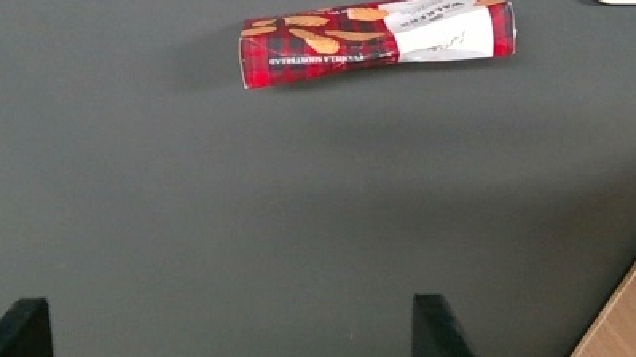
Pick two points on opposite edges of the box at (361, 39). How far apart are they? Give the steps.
True size ≈ 21.0 cm
Edges: (240, 55), (513, 20)
Apparent size = √((513 − 240)² + (55 − 20)²) = 275 px
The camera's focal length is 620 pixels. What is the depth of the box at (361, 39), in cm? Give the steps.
Depth = focal length × true size / apparent size = 620 × 21.0 / 275 = 47.3 cm
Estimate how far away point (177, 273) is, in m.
0.636
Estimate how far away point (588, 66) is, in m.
0.577
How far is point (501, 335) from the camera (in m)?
0.649
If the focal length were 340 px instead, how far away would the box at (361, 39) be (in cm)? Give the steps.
Depth = focal length × true size / apparent size = 340 × 21.0 / 275 = 26.0 cm
